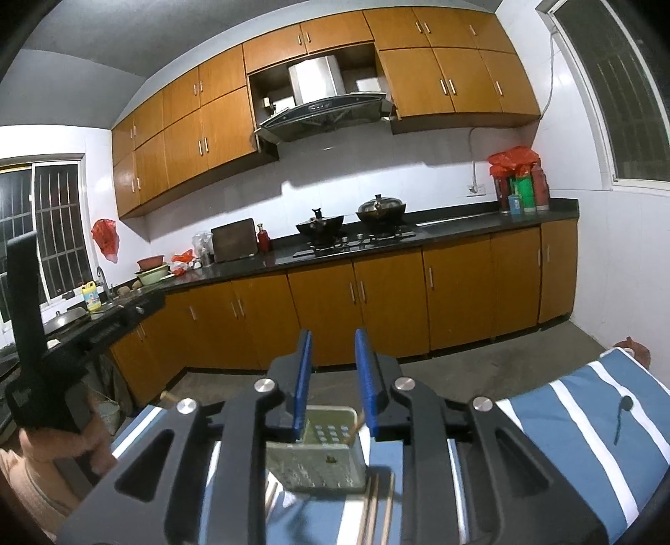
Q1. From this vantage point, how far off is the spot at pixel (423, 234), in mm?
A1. The depth of the spot at pixel (423, 234) is 1405 millimetres.

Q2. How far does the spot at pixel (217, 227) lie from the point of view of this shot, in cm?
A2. Measured from the camera, the spot at pixel (217, 227) is 202.0 centimetres away.

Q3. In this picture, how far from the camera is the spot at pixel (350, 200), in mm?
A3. Measured from the camera, the spot at pixel (350, 200) is 1853 millimetres away.

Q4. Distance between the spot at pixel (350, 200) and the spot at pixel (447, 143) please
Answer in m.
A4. The vector from the spot at pixel (350, 200) to the spot at pixel (447, 143) has a length of 0.886 metres.

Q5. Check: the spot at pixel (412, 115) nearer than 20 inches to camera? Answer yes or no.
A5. No

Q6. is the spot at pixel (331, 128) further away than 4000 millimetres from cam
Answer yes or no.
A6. No

